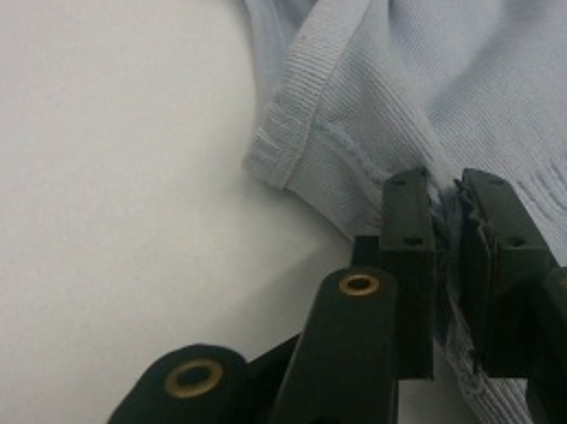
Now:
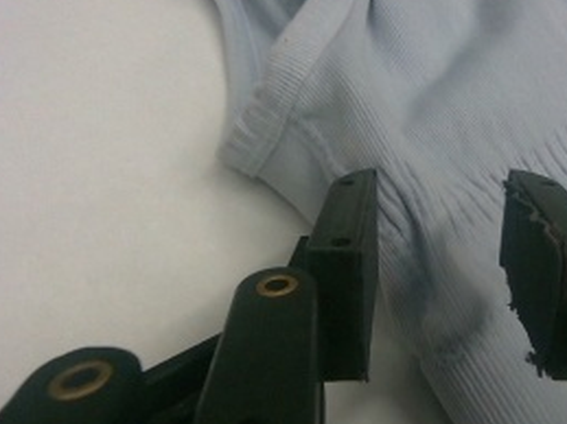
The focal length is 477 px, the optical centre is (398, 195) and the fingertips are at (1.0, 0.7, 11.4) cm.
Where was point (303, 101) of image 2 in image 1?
[328, 102]
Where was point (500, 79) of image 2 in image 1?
[529, 75]
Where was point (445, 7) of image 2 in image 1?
out of view
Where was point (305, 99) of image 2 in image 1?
[330, 100]
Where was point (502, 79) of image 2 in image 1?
[531, 75]
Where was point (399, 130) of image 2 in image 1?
[428, 130]
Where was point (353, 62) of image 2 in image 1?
[380, 55]
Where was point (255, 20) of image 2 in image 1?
[285, 18]
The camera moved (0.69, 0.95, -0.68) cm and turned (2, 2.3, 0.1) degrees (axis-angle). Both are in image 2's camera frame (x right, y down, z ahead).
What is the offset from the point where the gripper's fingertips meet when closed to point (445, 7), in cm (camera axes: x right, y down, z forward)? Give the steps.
In image 1: out of view, so can't triangulate
Depth by eye ≈ 20.7 cm
Right of the camera = (x - centre x) · depth / focal length = (445 - 398) · 20.7 / 477 = 2.0 cm
Down from the camera = (y - centre y) · depth / focal length = (7 - 195) · 20.7 / 477 = -8.2 cm
Offset = (right, down, depth) - fingertips = (2.0, -8.2, 20.7) - (1.0, 0.7, 11.4) = (1.0, -8.9, 9.3) cm
Between the fingers? no
